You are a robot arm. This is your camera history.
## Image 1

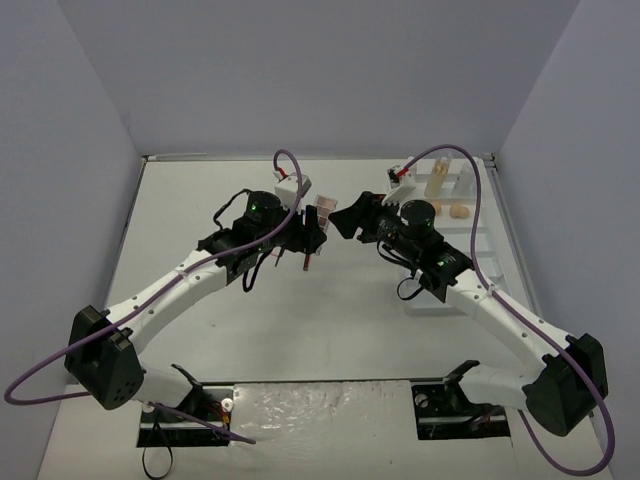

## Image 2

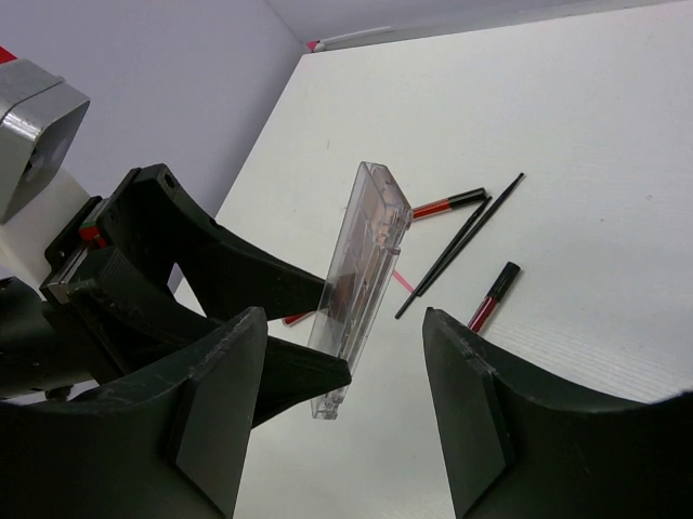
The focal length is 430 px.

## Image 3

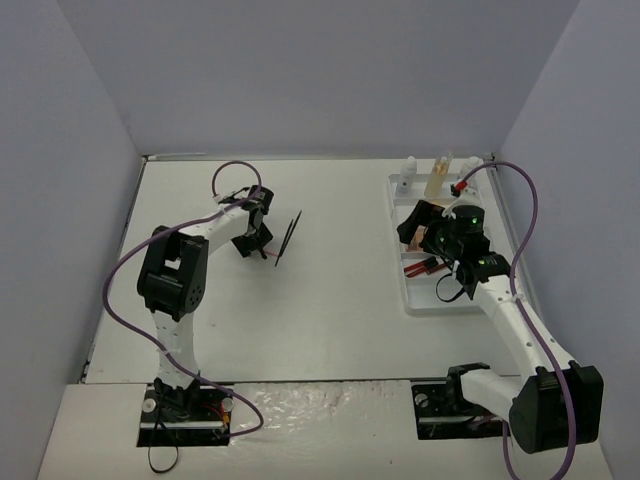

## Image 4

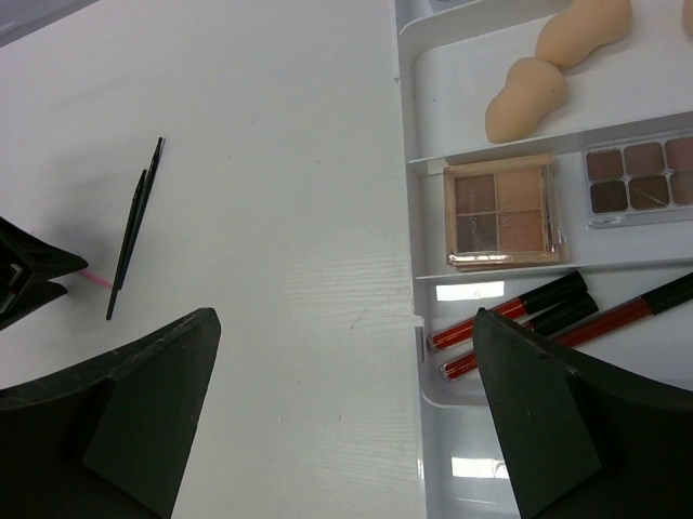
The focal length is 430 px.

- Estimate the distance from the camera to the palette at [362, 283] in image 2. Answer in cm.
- 18.8 centimetres.
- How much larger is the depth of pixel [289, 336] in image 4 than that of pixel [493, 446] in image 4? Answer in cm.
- 7.4 centimetres.
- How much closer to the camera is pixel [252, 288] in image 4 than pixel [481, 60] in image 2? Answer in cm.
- 16.2 centimetres.
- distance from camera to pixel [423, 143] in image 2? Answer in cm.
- 53.1 centimetres.
